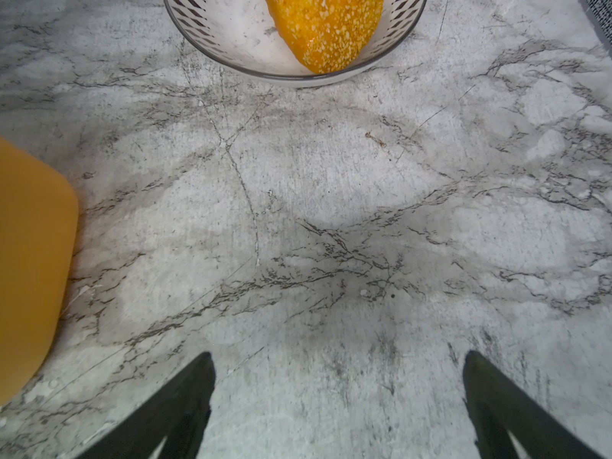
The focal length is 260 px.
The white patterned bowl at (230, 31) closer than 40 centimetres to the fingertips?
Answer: Yes
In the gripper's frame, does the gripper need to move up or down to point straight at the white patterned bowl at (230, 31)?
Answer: Up
